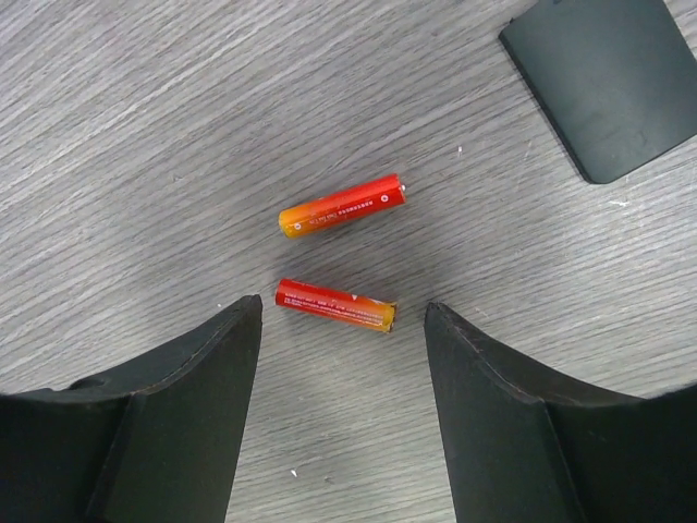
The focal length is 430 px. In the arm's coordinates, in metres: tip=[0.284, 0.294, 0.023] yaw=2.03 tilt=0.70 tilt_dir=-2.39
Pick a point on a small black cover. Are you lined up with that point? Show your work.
Small black cover: pixel (608, 68)
Spot straight below the gripper: (342, 312)
Error right in the picture ≈ 0.077 m
Error up in the picture ≈ 0.079 m
Picture right, in the arm's axes = (cos(yaw), sin(yaw)) = (cos(2.03), sin(2.03)) = (-0.443, 0.896)
Picture up, in the arm's axes = (-sin(yaw), cos(yaw)) = (-0.896, -0.443)
Move = error right × picture right + error up × picture up = 0.077 × (-0.443, 0.896) + 0.079 × (-0.896, -0.443) = (-0.105, 0.034) m
Target = tip + move = (0.284, 0.294) + (-0.105, 0.034) = (0.179, 0.328) m
Length of the move = √((-0.105)² + 0.034²) = 0.110 m
Lined up (within 0.02 m)? 0.110 ≥ 0.02, so no
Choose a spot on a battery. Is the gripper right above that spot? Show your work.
Battery: pixel (374, 196)
Spot straight below the gripper: (342, 312)
Error right in the picture ≈ 0.011 m
Error up in the picture ≈ 0.040 m
Picture right, in the arm's axes = (cos(yaw), sin(yaw)) = (cos(2.03), sin(2.03)) = (-0.443, 0.896)
Picture up, in the arm's axes = (-sin(yaw), cos(yaw)) = (-0.896, -0.443)
Move = error right × picture right + error up × picture up = 0.011 × (-0.443, 0.896) + 0.040 × (-0.896, -0.443) = (-0.041, -0.008) m
Target = tip + move = (0.284, 0.294) + (-0.041, -0.008) = (0.243, 0.286) m
Length of the move = √((-0.041)² + (-0.008)²) = 0.042 m
Lined up (within 0.02 m)? 0.042 ≥ 0.02, so no
